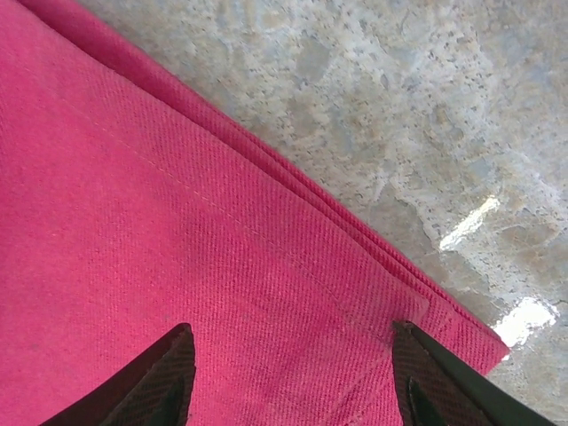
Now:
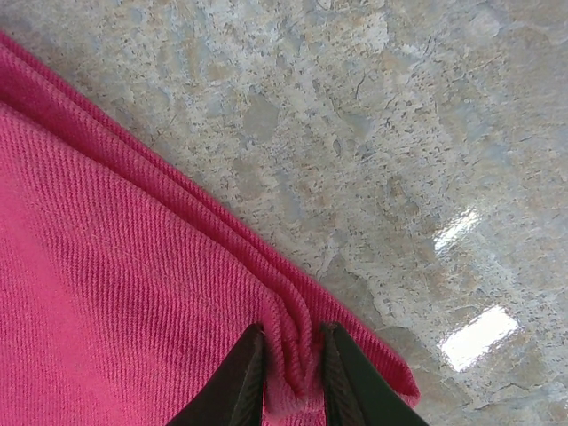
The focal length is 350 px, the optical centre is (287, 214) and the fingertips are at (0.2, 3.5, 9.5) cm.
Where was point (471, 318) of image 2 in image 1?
[518, 237]
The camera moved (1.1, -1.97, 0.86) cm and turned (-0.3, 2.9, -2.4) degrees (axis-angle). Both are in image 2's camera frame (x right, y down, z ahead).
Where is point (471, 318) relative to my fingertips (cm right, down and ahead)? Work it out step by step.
Same point in image 1: (518, 237)
Lens distortion: small
Without the rotation = (518, 237) rotated by (0.3, -2.9, 2.4) degrees = (492, 243)
Disparity in y = 243 - 318 = -75 px
Pixels from centre = 243 - 214 = 29 px
Depth = (focal length * move down - pixels from centre * move ahead) / disparity = (350 * (-1.97) - 29 * 0.86) / (-75) = (-689.5 - 24.94) / (-75) = -714.44 / (-75) = 9.5 cm
Right of the camera = (x - centre x) * depth / focal length = (471 - 287) * 9.5 / 350 = 5.0 cm
Down from the camera = (y - centre y) * depth / focal length = (318 - 214) * 9.5 / 350 = 2.8 cm
Offset = (right, down, depth) - fingertips = (5.0, 2.8, 9.5) - (0.2, 3.5, 9.5) = (4.8, -0.7, 0.0) cm
If I closed now, would that point be between the fingertips? maybe
